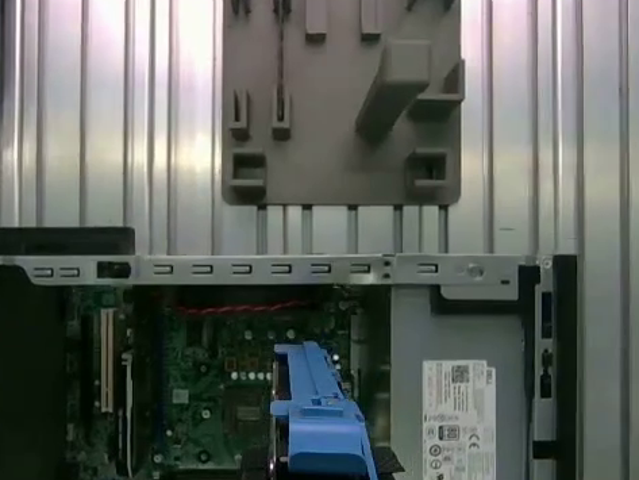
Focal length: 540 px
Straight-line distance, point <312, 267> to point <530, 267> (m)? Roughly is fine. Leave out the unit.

0.12

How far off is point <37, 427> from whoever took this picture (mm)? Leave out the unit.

371

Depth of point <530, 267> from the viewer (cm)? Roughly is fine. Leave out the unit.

31

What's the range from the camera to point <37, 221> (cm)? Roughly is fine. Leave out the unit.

47

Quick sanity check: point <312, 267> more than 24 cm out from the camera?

yep

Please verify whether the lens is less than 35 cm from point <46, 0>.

nope

